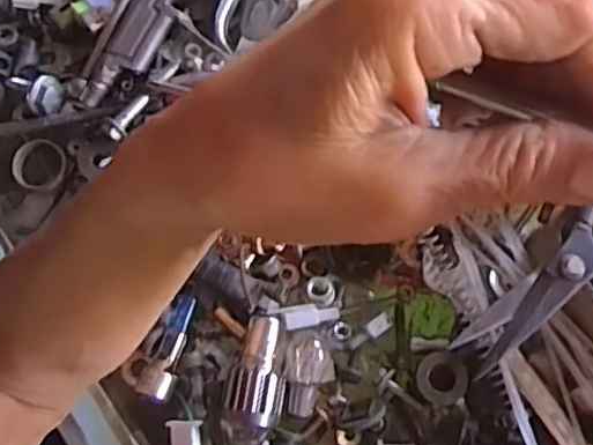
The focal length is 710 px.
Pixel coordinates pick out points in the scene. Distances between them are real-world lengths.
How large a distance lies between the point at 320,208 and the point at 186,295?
0.787ft

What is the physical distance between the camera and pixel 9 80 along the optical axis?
436mm

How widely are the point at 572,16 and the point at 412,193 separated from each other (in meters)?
0.05

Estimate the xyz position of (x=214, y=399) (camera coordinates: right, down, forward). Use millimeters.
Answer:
(-44, 95, 385)

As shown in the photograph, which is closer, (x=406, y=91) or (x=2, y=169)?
(x=406, y=91)

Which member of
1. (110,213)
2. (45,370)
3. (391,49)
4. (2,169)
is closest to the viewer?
(391,49)

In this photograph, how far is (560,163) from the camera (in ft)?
0.56

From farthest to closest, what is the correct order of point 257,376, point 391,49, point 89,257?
point 257,376 > point 89,257 > point 391,49

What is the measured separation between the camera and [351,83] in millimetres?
160

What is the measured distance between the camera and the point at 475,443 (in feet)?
1.19

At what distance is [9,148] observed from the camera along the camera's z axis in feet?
1.41

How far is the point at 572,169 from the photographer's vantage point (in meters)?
0.17

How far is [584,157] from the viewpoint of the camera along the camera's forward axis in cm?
17.0

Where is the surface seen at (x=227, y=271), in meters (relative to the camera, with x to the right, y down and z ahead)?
(-0.038, 0.027, 0.390)

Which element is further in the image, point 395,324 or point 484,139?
point 395,324

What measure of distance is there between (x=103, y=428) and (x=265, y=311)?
11.0 cm

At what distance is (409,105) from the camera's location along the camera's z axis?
0.17 metres

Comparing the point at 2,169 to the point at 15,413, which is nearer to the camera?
the point at 15,413

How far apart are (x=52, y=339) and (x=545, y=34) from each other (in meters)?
0.23

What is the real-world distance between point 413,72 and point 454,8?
0.65 inches

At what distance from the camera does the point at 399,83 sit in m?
0.16

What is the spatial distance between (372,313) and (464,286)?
52mm

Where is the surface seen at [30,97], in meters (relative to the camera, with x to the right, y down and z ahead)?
(-0.155, -0.073, 0.420)
